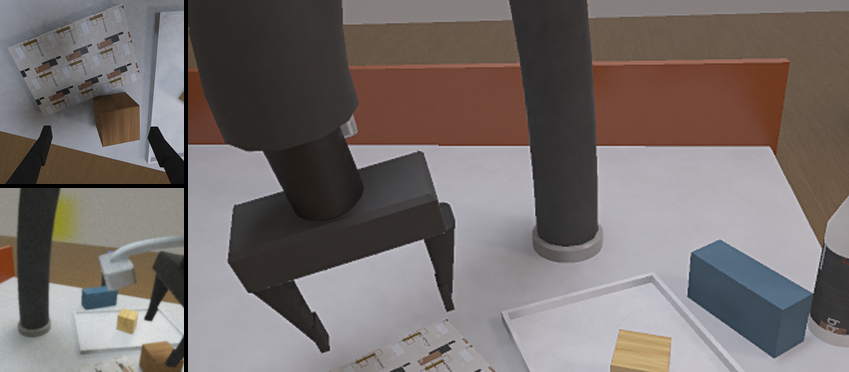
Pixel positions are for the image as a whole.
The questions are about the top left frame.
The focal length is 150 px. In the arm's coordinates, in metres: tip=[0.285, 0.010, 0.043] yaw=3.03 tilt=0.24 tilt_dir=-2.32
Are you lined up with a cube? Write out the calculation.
Cube: at (117, 118)
Where the gripper would land: (86, 92)
Error right in the picture ~ 0.039 m
Error up in the picture ~ -0.026 m
Picture right, in the arm's axes = (cos(yaw), sin(yaw)) = (cos(3.03), sin(3.03)) = (-0.994, 0.111)
Picture up, in the arm's axes = (-sin(yaw), cos(yaw)) = (-0.111, -0.994)
Move = error right * picture right + error up * picture up = 0.039 * (-0.994, 0.111) + (-0.026) * (-0.111, -0.994) = (-0.036, 0.030) m
New position = tip + move = (0.285, 0.010) + (-0.036, 0.030) = (0.249, 0.040) m
Length of the move = sqrt((-0.036)**2 + 0.030**2) = 0.047 m
Lined up (within 0.02 m)? 0.047 >= 0.02, so no
